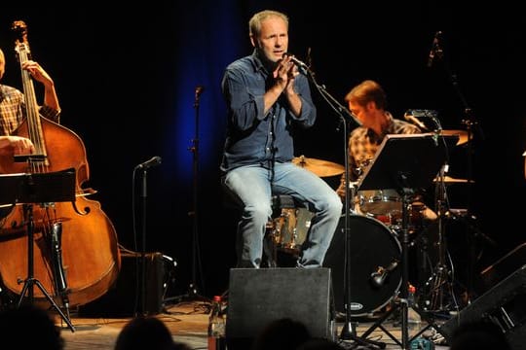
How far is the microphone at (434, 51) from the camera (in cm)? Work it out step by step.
Edge pixels: (436, 31), (433, 65)
Real size parallel to the image plane: about 27.6 cm
Size in pixels = sqrt((436 - 433)^2 + (65 - 31)^2) = 34 px
Focal length: about 1820 px
Distance = focal length * real size / size in pixels = 1820 * 27.6 / 34 = 1477.4 cm
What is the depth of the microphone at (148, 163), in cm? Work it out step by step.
Edge pixels: (135, 168), (161, 158)
Real size parallel to the image plane: about 20.4 cm
Size in pixels = sqrt((161 - 135)^2 + (168 - 158)^2) = 28 px
Distance = focal length * real size / size in pixels = 1820 * 20.4 / 28 = 1326.0 cm
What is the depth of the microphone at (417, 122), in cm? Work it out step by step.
Edge pixels: (406, 111), (426, 131)
Real size parallel to the image plane: about 21.6 cm
Size in pixels = sqrt((426 - 406)^2 + (131 - 111)^2) = 28 px
Distance = focal length * real size / size in pixels = 1820 * 21.6 / 28 = 1404.0 cm
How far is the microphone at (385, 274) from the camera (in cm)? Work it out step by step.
Edge pixels: (372, 285), (397, 260)
Real size parallel to the image plane: about 27.6 cm
Size in pixels = sqrt((397 - 372)^2 + (285 - 260)^2) = 35 px
Distance = focal length * real size / size in pixels = 1820 * 27.6 / 35 = 1435.2 cm
